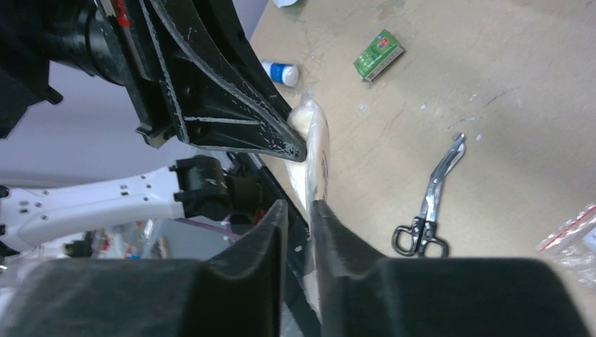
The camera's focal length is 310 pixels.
- the surface at column 13, row 140 distance to camera: 54.4 centimetres
- nearer to lens (the surface at column 321, row 34 / the surface at column 106, row 142): The surface at column 321, row 34
- the surface at column 269, row 121 observed depth: 18.1 centimetres
- distance from camera to the surface at column 233, row 208: 47.4 centimetres
- range to the surface at column 549, row 143: 26.6 centimetres
- depth to the surface at column 253, row 34: 61.4 centimetres
